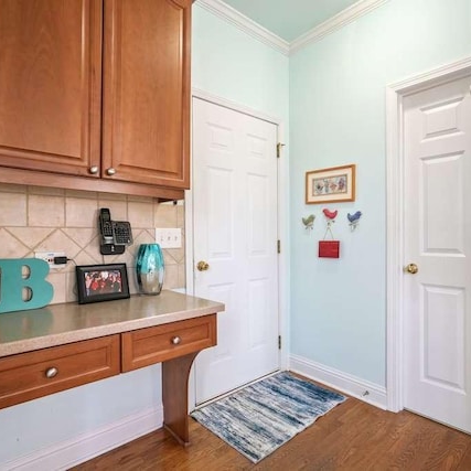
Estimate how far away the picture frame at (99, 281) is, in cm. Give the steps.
Opposite edges: (75, 283), (129, 283)
True size across the line of sight ≈ 26.9 cm
Apparent size = 129 − 75 = 54 px
Focal length ≈ 320 px
Depth = focal length × true size / apparent size = 320 × 26.9 / 54 = 159.4 cm
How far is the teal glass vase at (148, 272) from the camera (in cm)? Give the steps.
Opposite edges: (150, 243), (150, 295)
True size across the line of sight ≈ 28.3 cm
Apparent size = 295 − 243 = 52 px
Depth = focal length × true size / apparent size = 320 × 28.3 / 52 = 174.2 cm
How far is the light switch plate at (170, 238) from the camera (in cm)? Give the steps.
Opposite edges: (154, 238), (182, 238)
True size across the line of sight ≈ 16.8 cm
Apparent size = 182 − 154 = 28 px
Depth = focal length × true size / apparent size = 320 × 16.8 / 28 = 192.0 cm
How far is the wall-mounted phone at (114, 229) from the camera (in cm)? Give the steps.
Opposite edges: (108, 208), (108, 255)
True size across the line of sight ≈ 24.6 cm
Apparent size = 255 − 208 = 47 px
Depth = focal length × true size / apparent size = 320 × 24.6 / 47 = 167.5 cm
